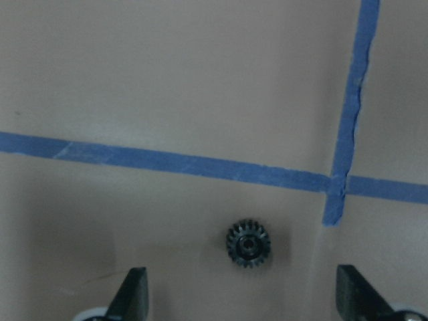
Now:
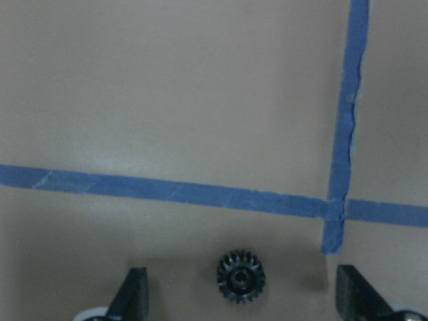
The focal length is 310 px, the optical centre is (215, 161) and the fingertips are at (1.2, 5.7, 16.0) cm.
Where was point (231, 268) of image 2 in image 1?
[240, 235]
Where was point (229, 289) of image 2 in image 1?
[238, 254]
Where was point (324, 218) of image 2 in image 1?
[326, 192]
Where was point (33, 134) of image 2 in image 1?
[55, 107]
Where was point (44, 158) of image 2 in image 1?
[66, 130]
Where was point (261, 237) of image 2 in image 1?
[269, 208]
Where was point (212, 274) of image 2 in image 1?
[223, 241]
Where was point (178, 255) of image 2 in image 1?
[190, 223]
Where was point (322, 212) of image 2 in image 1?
[325, 187]
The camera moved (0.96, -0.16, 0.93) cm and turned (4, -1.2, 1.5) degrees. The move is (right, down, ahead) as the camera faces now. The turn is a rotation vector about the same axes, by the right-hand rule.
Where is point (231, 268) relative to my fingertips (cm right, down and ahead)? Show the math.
In image 1: (240, 235)
Lens distortion: small
Corrected for the turn = (240, 235) rotated by (-4, 1.2, -1.5) degrees = (249, 258)
Parallax in x = 249 - 231 = 18 px
Pixels from centre = 249 - 215 = 34 px
Depth = (focal length * move right - pixels from centre * move ahead) / parallax = (310 * 0.96 - 34 * 0.93) / 18 = (297.6 - 31.62) / 18 = 265.98 / 18 = 14.8 cm
Right of the camera = (x - centre x) * depth / focal length = (231 - 215) * 14.8 / 310 = 0.8 cm
Down from the camera = (y - centre y) * depth / focal length = (268 - 161) * 14.8 / 310 = 5.1 cm
Offset = (right, down, depth) - fingertips = (0.8, 5.1, 14.8) - (1.2, 5.7, 16.0) = (-0.4, -0.6, -1.2) cm
Between the fingers? yes
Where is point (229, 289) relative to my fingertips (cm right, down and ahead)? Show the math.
In image 1: (238, 254)
Lens distortion: small
Corrected for the turn = (238, 254) rotated by (-4, 1.2, -1.5) degrees = (248, 278)
Parallax in x = 248 - 229 = 19 px
Pixels from centre = 248 - 215 = 33 px
Depth = (focal length * move right - pixels from centre * move ahead) / parallax = (310 * 0.96 - 33 * 0.93) / 19 = (297.6 - 30.69) / 19 = 266.91 / 19 = 14.0 cm
Right of the camera = (x - centre x) * depth / focal length = (229 - 215) * 14.0 / 310 = 0.6 cm
Down from the camera = (y - centre y) * depth / focal length = (289 - 161) * 14.0 / 310 = 5.8 cm
Offset = (right, down, depth) - fingertips = (0.6, 5.8, 14.0) - (1.2, 5.7, 16.0) = (-0.6, 0.1, -2.0) cm
Between the fingers? yes
